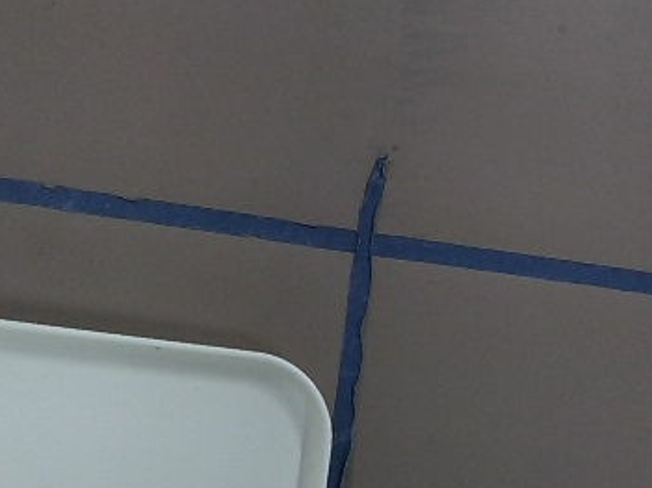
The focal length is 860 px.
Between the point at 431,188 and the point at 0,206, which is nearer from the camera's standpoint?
the point at 0,206

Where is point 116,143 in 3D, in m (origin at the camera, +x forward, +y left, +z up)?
(0.366, 0.088, 0.042)

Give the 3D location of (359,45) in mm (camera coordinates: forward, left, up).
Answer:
(386, -15, 88)

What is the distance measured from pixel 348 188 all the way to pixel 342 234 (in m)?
0.021

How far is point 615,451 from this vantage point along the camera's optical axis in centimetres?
37.9

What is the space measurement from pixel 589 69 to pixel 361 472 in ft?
0.687

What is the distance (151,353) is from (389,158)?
0.433ft

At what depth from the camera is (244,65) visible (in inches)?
14.87

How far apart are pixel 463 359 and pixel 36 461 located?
0.183 metres

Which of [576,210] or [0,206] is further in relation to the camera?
[576,210]

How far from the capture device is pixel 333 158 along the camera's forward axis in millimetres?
378

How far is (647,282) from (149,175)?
22.6 centimetres

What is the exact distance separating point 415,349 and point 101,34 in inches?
7.48

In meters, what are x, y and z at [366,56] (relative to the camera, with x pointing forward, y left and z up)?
(0.385, -0.018, 0.083)

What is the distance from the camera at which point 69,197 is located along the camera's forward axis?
0.361 m

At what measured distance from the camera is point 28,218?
0.358 metres

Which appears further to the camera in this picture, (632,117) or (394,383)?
(632,117)

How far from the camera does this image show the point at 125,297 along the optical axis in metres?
0.359

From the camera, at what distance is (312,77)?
38.1cm

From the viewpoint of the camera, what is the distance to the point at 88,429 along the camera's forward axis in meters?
0.348

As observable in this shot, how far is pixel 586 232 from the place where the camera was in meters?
0.389
